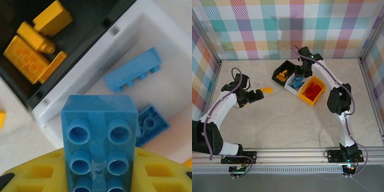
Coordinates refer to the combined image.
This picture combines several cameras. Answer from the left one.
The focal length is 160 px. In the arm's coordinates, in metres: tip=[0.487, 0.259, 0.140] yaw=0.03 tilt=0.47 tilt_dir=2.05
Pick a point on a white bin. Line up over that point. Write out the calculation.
White bin: at (78, 85)
Where the gripper would land: (99, 155)
Gap right in the picture ~ -0.034 m
Gap up in the picture ~ 0.045 m
Picture right, in the arm's axes = (cos(yaw), sin(yaw)) = (cos(0.03), sin(0.03)) = (1.000, 0.030)
Picture up, in the arm's axes = (-sin(yaw), cos(yaw)) = (-0.030, 1.000)
Move = gap right * picture right + gap up * picture up = -0.034 * (1.000, 0.030) + 0.045 * (-0.030, 1.000) = (-0.035, 0.044) m
Target = tip + move = (0.487, 0.259) + (-0.035, 0.044) = (0.452, 0.303) m
Distance to move = sqrt((-0.035)**2 + 0.044**2) = 0.056 m
Lined up to begin with (within 0.02 m)? 0.056 >= 0.02, so no
